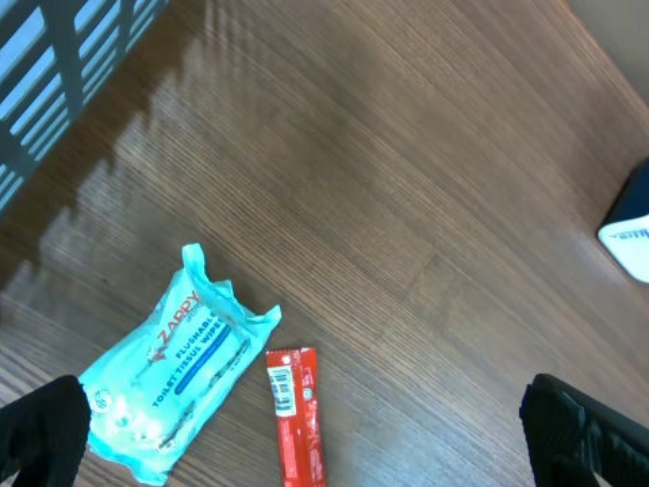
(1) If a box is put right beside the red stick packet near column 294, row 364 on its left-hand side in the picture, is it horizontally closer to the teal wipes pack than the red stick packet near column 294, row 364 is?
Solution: yes
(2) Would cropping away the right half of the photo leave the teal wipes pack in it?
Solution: yes
